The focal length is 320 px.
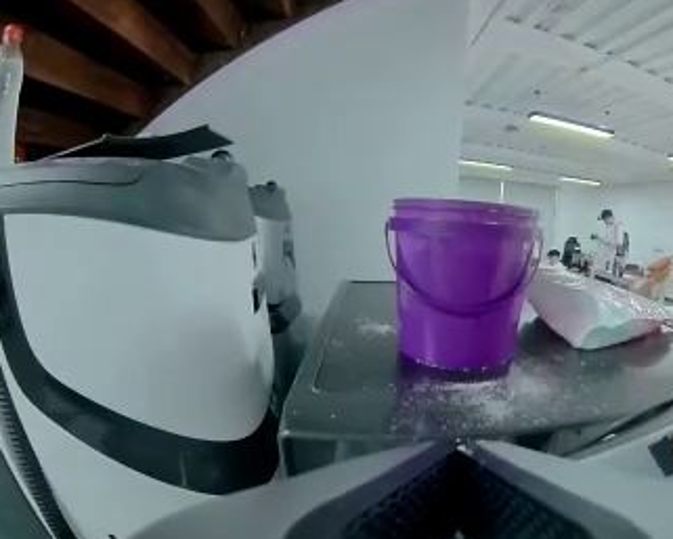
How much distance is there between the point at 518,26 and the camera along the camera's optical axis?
70.55 inches

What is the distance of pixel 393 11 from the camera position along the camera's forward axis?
53.35 inches

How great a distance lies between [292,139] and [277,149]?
0.276 ft

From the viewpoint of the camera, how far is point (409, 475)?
0.254ft

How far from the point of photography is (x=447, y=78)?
56.75 inches

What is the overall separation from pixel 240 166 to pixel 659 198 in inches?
214.42

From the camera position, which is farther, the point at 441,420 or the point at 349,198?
the point at 349,198

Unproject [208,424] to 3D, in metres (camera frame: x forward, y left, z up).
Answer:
(0.413, 0.180, -0.201)

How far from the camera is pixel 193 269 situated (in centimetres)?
40.3

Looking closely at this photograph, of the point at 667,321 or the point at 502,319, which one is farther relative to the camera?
the point at 667,321

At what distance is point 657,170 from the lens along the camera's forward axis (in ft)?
9.418

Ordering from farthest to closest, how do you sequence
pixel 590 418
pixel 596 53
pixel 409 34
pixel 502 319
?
pixel 596 53, pixel 409 34, pixel 502 319, pixel 590 418

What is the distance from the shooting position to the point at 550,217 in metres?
4.409

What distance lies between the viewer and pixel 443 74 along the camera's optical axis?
1.438 m

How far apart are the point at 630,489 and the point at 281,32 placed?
1.826 m

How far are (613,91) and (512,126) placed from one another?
1.413 meters

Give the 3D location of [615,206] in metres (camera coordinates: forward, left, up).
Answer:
(3.526, -4.123, 1.064)

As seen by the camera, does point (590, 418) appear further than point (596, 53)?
No

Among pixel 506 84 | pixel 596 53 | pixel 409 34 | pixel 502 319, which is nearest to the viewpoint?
pixel 502 319

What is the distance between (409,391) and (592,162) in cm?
501.3

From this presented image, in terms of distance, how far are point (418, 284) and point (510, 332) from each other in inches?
4.38

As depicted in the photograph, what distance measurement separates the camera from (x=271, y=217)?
3.701 feet

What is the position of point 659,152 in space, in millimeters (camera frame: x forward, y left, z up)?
(2767, -4310, 1810)
